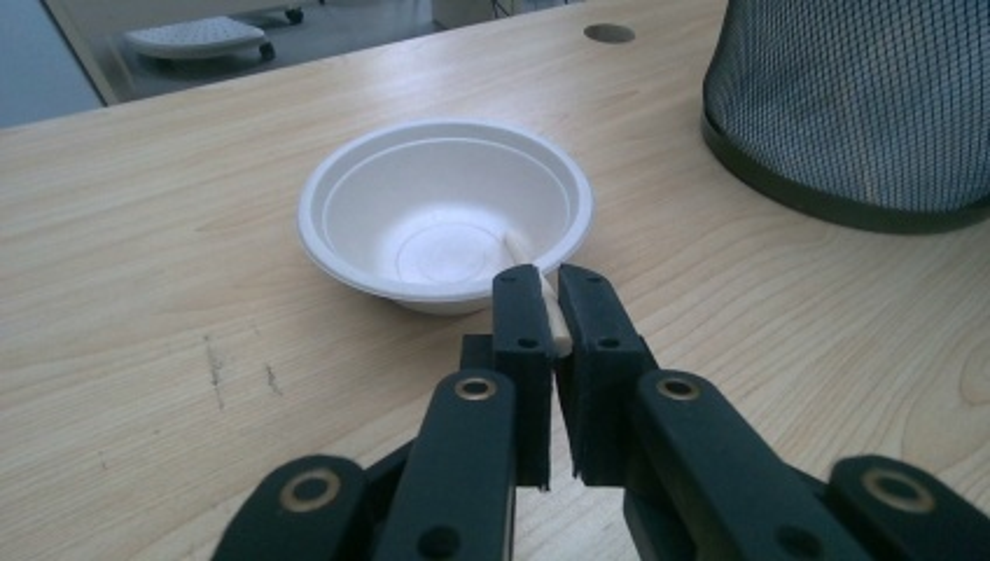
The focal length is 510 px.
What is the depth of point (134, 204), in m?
0.290
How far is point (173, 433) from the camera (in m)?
0.194
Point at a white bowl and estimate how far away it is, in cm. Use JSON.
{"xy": [421, 195], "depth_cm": 26.4}
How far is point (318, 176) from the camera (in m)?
0.230
